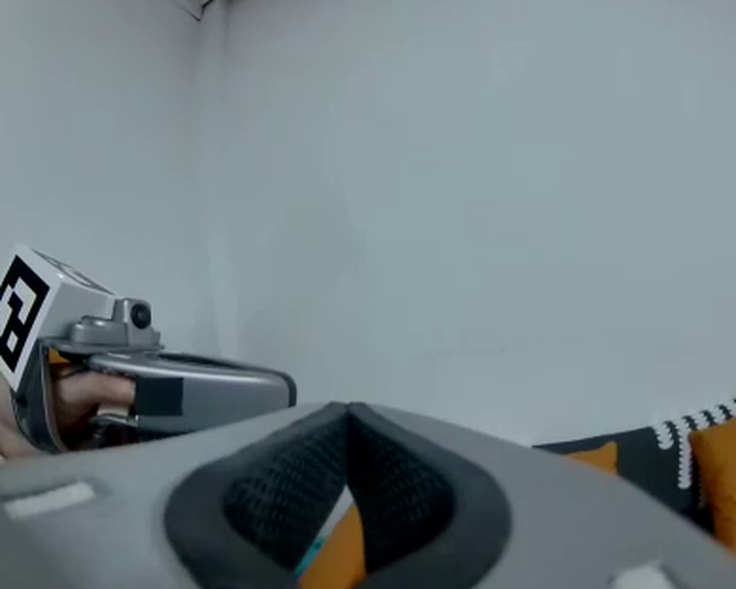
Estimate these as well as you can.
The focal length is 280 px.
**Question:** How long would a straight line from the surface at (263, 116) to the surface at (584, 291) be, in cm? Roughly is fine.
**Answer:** Straight-line distance, the surface at (263, 116) to the surface at (584, 291): 121 cm.

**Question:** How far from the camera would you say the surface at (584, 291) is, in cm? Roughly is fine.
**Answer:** The distance between the lens and the surface at (584, 291) is 65 cm.

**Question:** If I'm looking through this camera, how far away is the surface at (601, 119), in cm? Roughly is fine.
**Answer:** The surface at (601, 119) lies at roughly 59 cm from the camera.

